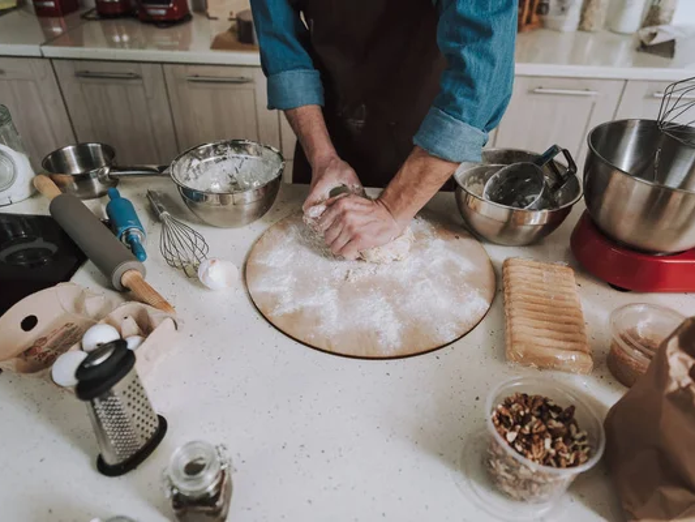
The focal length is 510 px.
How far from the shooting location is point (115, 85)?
2.09 meters

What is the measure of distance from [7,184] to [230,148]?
1.57 ft

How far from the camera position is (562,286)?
2.83 feet

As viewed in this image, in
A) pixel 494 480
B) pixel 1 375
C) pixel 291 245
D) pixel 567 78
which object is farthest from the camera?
pixel 567 78

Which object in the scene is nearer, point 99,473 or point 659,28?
point 99,473

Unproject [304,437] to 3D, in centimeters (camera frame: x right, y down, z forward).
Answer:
(-6, 23, 67)

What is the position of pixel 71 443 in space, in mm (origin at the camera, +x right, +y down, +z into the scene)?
(-359, 236, 659)

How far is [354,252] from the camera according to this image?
3.09 ft

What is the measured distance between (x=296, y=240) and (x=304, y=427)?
0.43 metres

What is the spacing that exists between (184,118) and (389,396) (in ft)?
6.06

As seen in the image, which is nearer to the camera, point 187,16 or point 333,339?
point 333,339

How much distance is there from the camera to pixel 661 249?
2.77 ft

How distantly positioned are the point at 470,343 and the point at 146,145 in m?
1.97

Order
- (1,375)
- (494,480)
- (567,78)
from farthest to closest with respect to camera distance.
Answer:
(567,78)
(1,375)
(494,480)

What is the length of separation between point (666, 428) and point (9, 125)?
1.30 m

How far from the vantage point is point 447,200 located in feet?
3.88

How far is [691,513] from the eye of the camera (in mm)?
528

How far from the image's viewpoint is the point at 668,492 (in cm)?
54

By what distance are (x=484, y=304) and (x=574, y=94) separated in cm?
145

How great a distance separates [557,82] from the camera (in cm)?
195

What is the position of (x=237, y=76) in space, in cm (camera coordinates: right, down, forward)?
(-44, -74, 203)

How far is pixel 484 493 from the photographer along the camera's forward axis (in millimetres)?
619

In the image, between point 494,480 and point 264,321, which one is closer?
point 494,480
